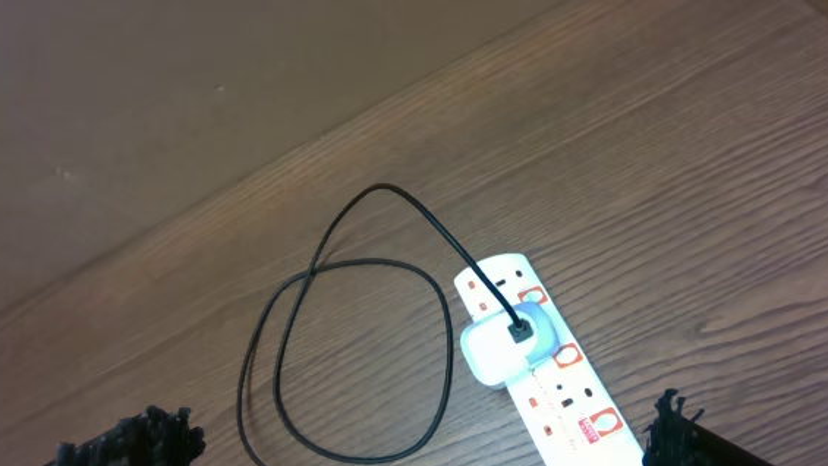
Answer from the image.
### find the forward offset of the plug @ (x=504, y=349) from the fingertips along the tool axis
~220 mm

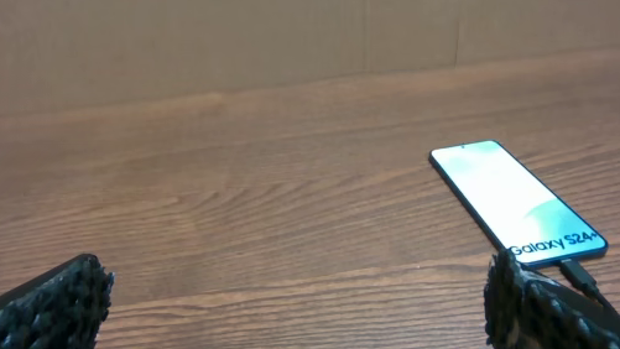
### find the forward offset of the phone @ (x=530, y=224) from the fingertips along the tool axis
~184 mm

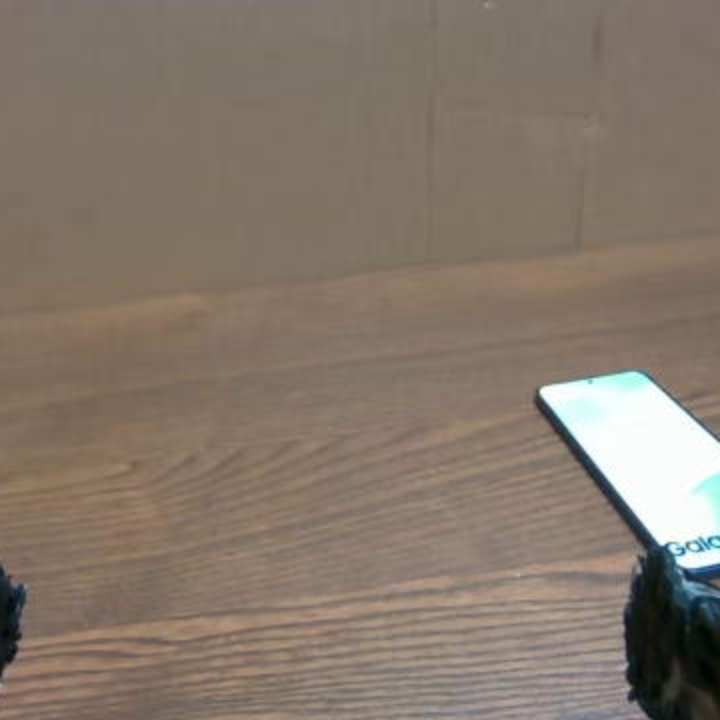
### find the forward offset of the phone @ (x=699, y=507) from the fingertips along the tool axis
~184 mm

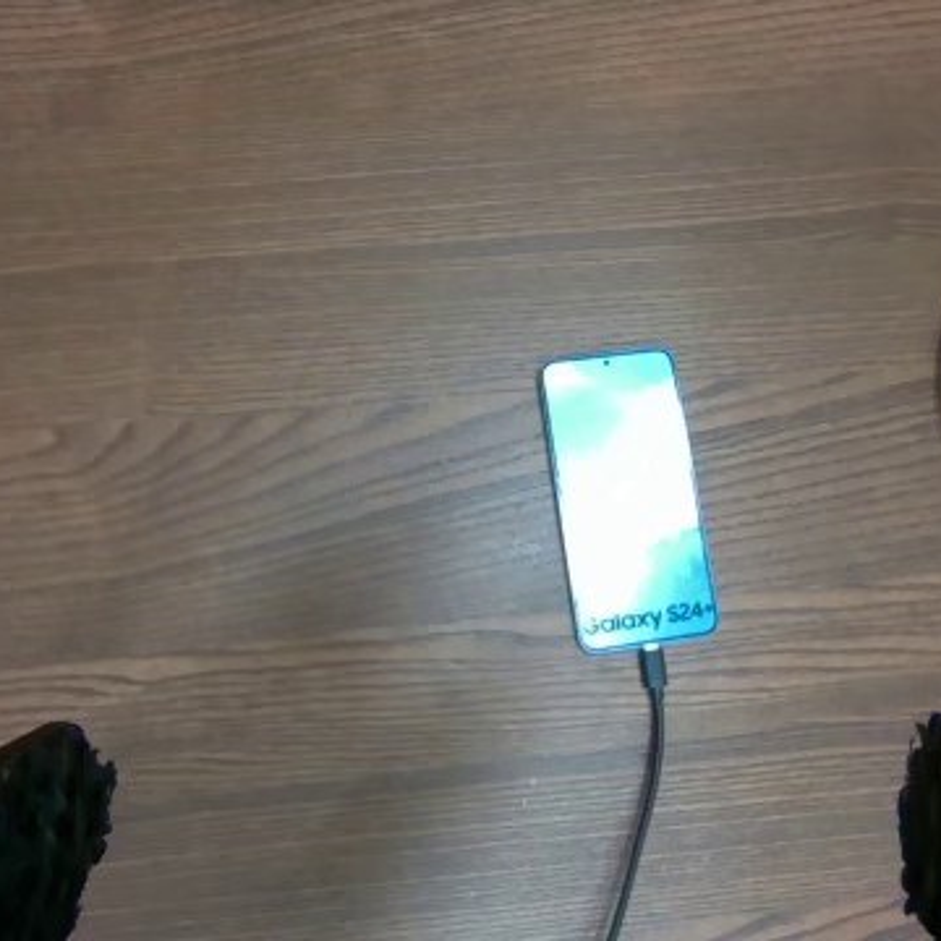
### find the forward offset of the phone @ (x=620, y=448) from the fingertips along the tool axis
~349 mm

